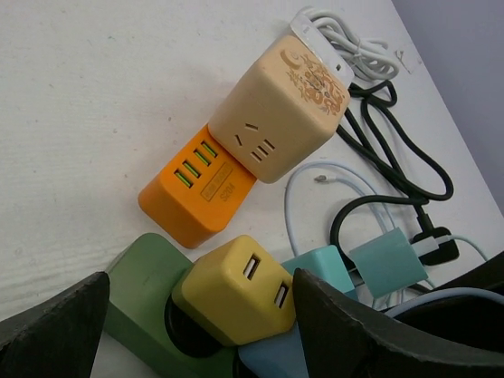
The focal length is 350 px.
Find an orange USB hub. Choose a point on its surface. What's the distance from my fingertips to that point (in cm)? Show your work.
Where the fingertips would meet: pixel (200, 279), depth ≈ 14.8 cm
Orange USB hub: pixel (194, 195), depth ≈ 19.9 cm
Forward = object depth - fingertip depth = 19.9 - 14.8 = 5.1 cm
Right of the fingertips ≈ -0.6 cm
Down from the fingertips ≈ -3.9 cm
Total distance = √(forward² + right² + down²) = √(5.1² + (-0.6)² + (-3.9)²) = 6.4 cm
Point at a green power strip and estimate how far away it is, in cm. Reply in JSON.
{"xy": [145, 274], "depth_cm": 16.8}
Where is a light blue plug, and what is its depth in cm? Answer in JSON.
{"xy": [275, 358], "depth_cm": 15.3}
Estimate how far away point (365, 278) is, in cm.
26.8
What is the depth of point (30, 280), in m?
0.166
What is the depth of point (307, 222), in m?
0.290
